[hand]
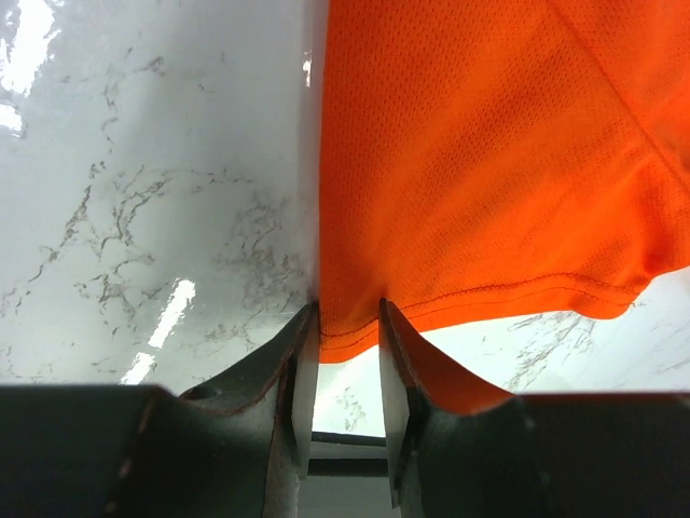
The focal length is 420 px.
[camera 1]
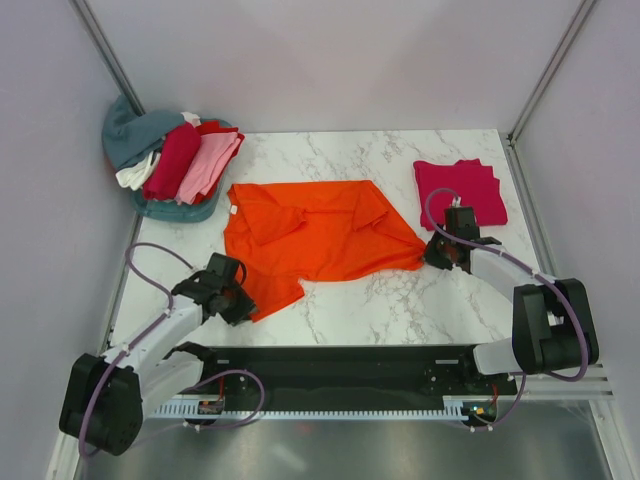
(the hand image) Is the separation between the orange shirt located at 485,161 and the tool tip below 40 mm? No
